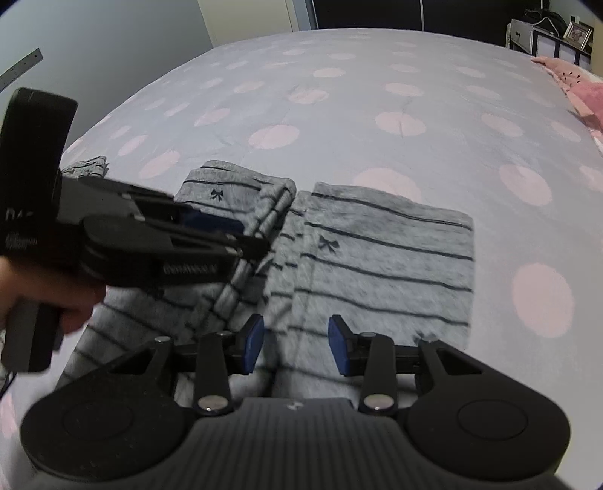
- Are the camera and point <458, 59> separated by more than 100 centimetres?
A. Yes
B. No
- B
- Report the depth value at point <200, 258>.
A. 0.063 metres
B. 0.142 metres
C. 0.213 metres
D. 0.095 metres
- B
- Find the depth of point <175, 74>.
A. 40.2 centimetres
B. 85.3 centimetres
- B
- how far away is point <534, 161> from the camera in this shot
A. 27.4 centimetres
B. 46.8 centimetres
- A
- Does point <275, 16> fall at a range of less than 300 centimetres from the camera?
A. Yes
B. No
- A
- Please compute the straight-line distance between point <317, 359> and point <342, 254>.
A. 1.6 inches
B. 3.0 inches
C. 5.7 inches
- B
